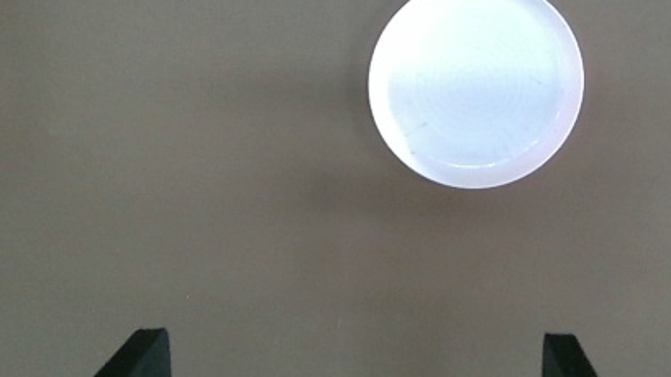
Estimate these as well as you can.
Q1. What is the distance that the fingertips are from the white round plate at (474, 77) (mm)?
A1. 409

